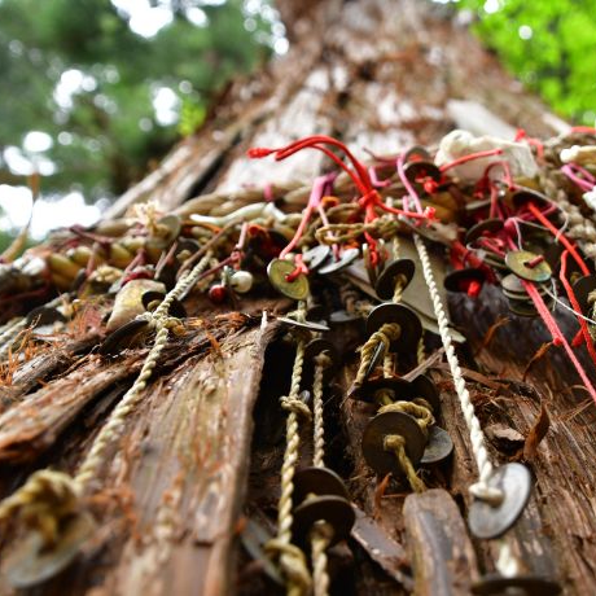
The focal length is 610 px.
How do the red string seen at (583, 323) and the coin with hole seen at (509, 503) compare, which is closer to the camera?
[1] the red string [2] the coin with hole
2
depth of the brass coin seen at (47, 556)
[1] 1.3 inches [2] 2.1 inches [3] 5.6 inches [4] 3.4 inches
3
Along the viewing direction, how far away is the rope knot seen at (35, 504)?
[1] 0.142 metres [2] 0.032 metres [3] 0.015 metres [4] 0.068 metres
1
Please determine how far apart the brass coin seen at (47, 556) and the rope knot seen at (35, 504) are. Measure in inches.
0.5 inches
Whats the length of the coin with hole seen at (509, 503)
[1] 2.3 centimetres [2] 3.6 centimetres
1
